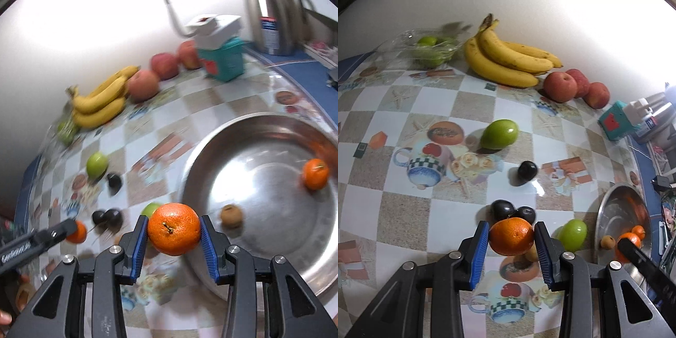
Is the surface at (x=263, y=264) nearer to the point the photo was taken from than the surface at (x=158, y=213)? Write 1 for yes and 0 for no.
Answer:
1
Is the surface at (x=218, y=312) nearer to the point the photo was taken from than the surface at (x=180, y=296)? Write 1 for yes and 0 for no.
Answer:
1
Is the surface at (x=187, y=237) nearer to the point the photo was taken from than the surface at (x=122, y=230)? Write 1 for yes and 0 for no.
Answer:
1
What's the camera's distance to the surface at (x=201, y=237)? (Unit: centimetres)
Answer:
10.4
